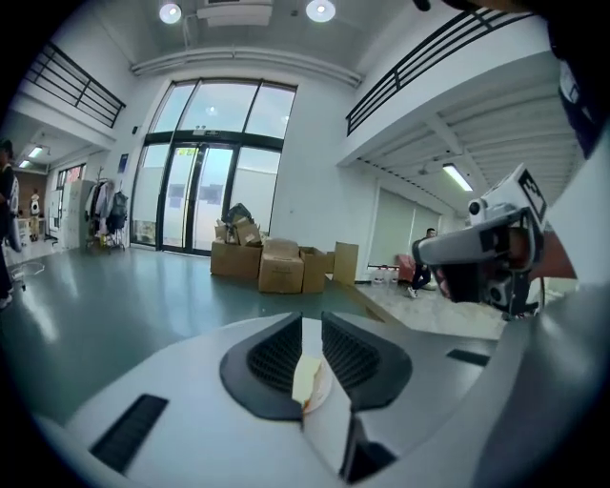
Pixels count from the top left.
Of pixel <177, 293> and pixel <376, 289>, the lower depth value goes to pixel <177, 293>.
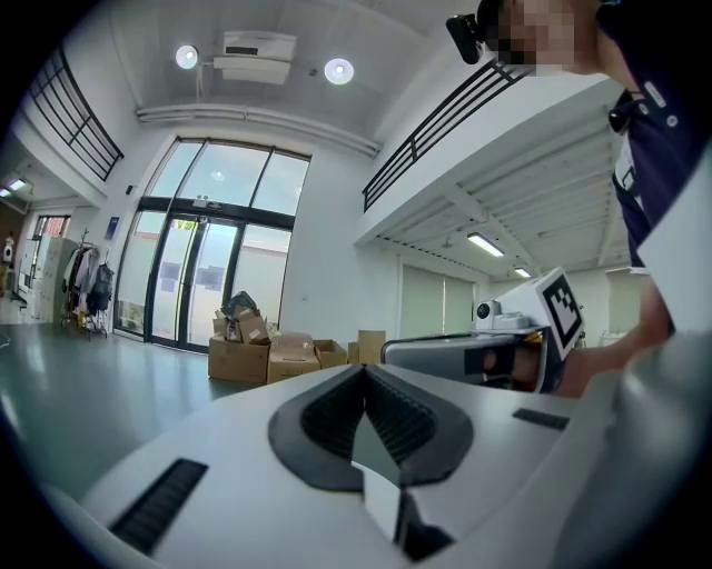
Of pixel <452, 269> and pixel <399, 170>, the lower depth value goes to pixel <399, 170>.
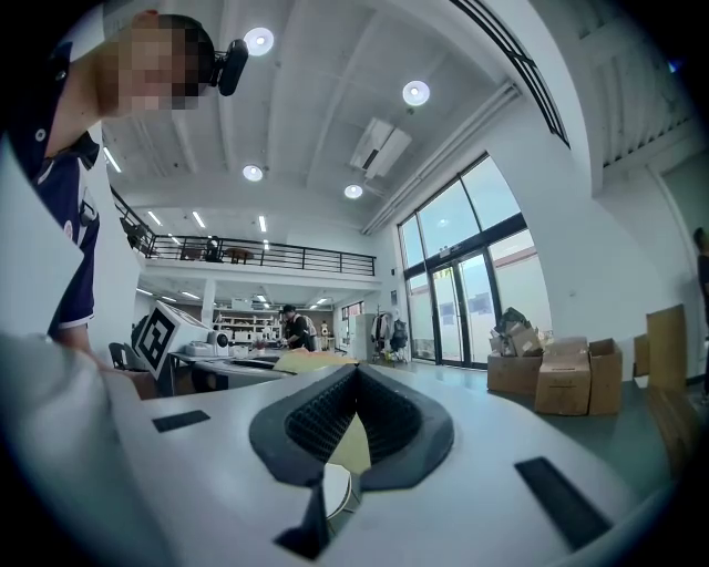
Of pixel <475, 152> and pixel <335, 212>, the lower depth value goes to pixel <475, 152>.
